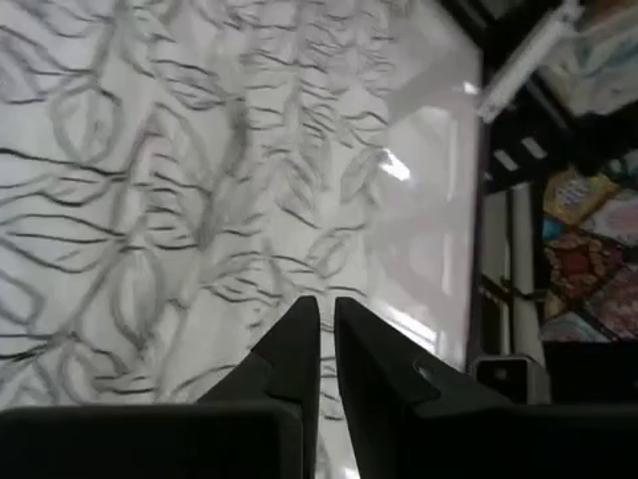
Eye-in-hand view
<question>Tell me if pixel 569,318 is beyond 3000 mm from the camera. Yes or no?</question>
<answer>No</answer>
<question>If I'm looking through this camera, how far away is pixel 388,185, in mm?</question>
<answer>350 mm</answer>
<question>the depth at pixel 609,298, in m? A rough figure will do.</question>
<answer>1.95 m</answer>
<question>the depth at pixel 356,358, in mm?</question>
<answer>80 mm</answer>
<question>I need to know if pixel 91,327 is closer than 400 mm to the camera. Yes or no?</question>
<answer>Yes</answer>
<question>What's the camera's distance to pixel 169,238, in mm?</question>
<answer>205 mm</answer>
